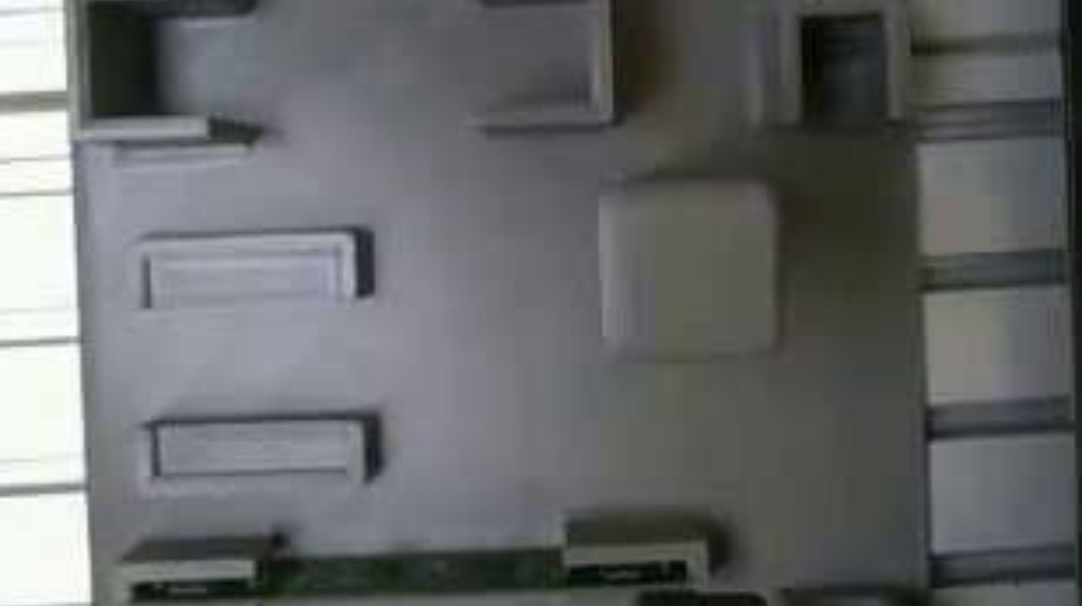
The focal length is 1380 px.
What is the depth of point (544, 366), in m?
0.355
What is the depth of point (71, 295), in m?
0.362
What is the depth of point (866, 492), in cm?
35.9
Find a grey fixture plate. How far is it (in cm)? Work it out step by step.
Pixel: (502, 257)
Opposite edges: (84, 367), (921, 336)
Span in the image = √((921 - 84)² + (367 - 336)²) = 838 px
True span ≈ 21.6 cm
Distance = focal length · true span / span in the image = 1380 · 21.6 / 838 = 35.6 cm
